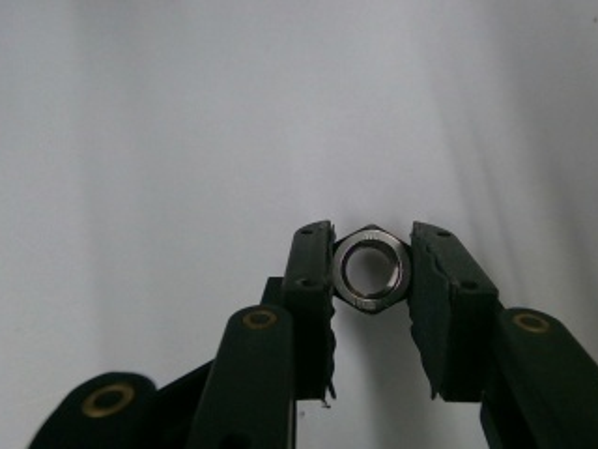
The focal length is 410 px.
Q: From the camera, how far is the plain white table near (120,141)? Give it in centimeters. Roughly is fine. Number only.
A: 15
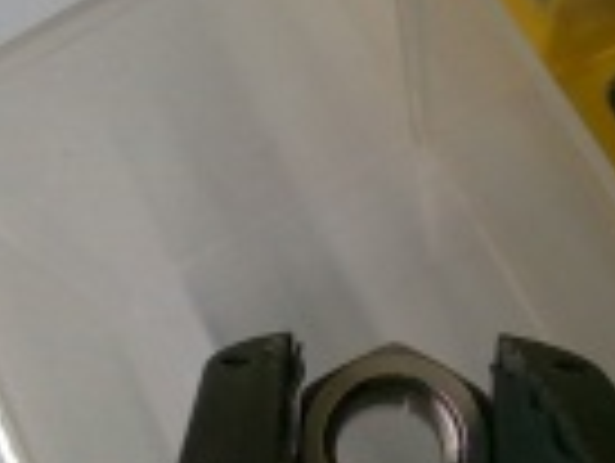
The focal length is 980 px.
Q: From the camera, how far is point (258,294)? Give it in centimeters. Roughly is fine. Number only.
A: 21
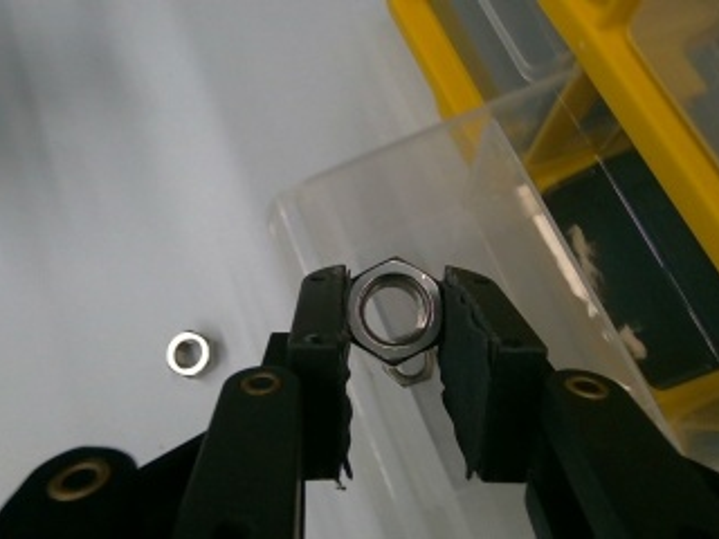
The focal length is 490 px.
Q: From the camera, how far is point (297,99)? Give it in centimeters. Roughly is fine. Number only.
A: 28
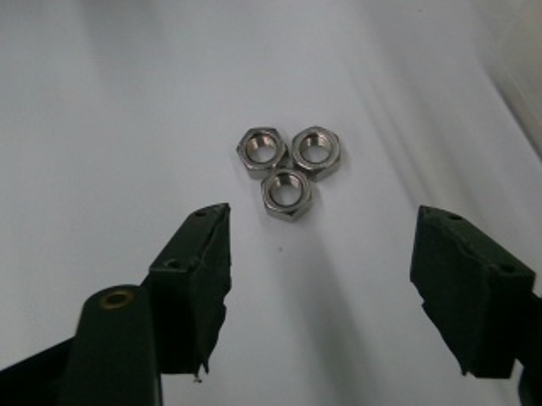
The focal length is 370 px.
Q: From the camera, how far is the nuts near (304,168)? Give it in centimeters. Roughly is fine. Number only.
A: 16
